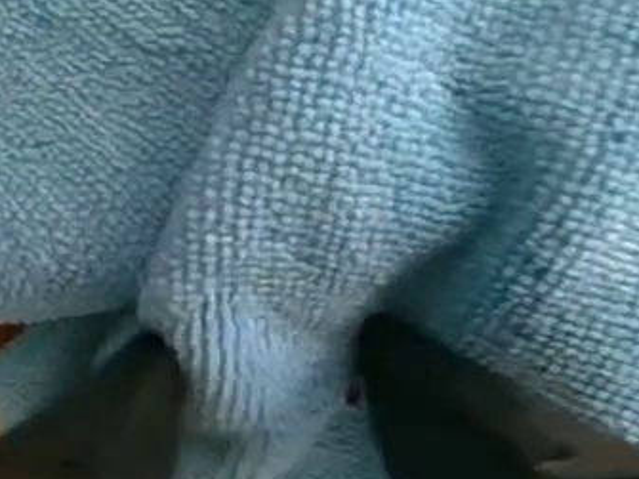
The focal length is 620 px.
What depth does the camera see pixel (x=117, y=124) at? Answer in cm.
Its depth is about 9.2 centimeters.

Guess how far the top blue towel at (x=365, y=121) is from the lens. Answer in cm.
The top blue towel at (x=365, y=121) sits about 8.5 centimeters away.

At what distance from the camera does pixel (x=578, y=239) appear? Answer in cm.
The depth is 9.0 centimeters.

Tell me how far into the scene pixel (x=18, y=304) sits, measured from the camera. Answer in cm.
9.6 centimeters.

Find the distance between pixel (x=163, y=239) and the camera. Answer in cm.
9.0 centimeters.

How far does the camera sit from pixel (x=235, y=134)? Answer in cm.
It's about 8.5 centimeters away.

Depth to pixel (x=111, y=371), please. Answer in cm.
Looks like 7.7 centimeters.

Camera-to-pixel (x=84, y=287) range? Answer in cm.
Looks like 9.6 centimeters.

